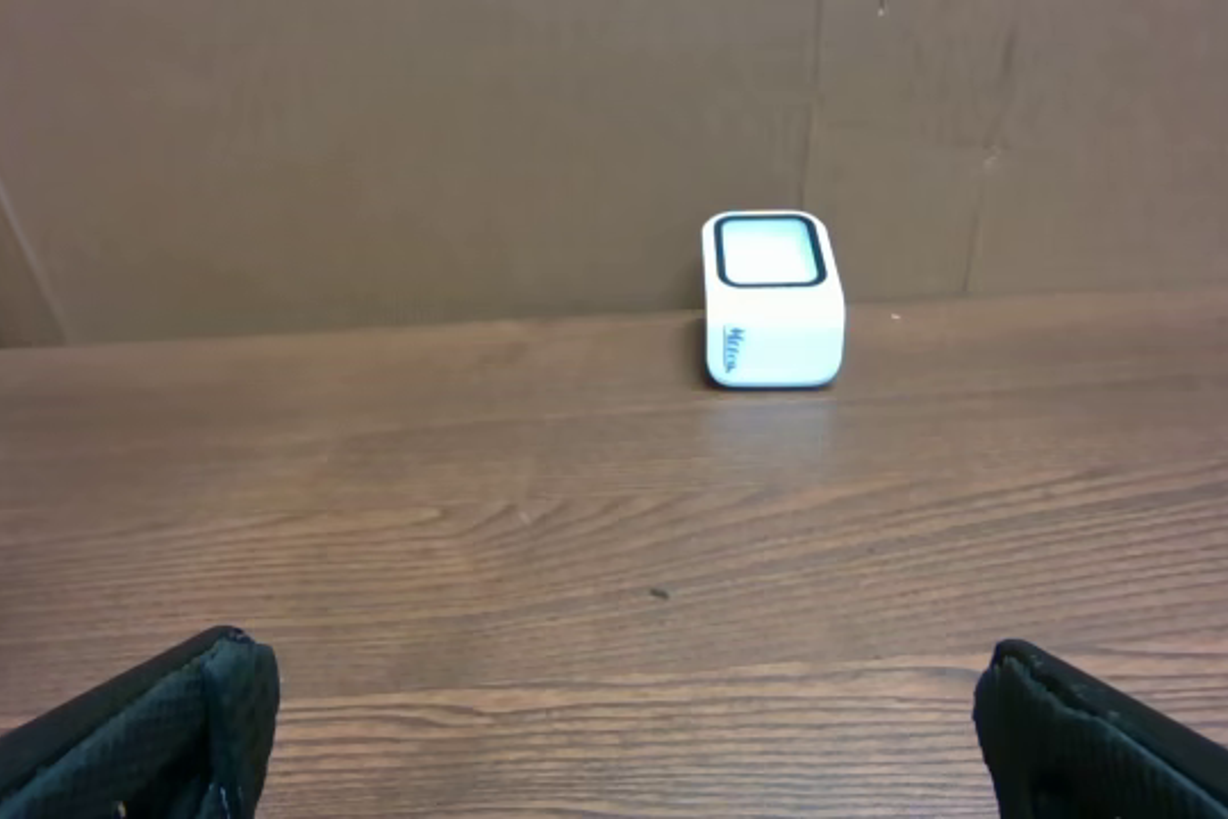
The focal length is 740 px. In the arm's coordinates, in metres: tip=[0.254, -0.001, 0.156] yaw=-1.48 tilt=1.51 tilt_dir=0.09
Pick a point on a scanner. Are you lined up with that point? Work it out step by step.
Scanner: pixel (769, 296)
Where the gripper would land if lowered vertically: below the image
Offset right in the image ≈ 0.095 m
Offset up in the image ≈ 0.389 m
Image right, in the arm's axes = (cos(yaw), sin(yaw)) = (cos(-1.48), sin(-1.48)) = (0.091, -0.996)
Image up, in the arm's axes = (-sin(yaw), cos(yaw)) = (0.996, 0.091)
Move = offset right × image right + offset up × image up = 0.095 × (0.091, -0.996) + 0.389 × (0.996, 0.091) = (0.396, -0.059) m
New position = tip + move = (0.254, -0.001) + (0.396, -0.059) = (0.650, -0.060) m
Distance to move = √(0.396² + (-0.059)²) = 0.400 m
Lined up (within 0.02 m)? 0.400 ≥ 0.02, so no
